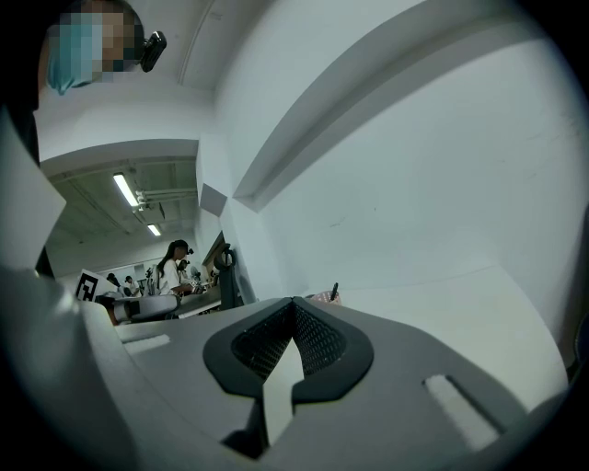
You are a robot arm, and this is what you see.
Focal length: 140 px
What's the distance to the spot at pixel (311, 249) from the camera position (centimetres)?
approximately 67.9 cm
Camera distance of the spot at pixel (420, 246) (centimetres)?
approximately 33.6 cm
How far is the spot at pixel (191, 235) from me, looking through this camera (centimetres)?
approximately 468.0 cm
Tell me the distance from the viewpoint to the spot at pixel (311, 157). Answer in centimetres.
approximately 58.5 cm
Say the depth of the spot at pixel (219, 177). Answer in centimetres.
approximately 95.5 cm
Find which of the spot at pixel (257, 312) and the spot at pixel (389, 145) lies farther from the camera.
the spot at pixel (389, 145)
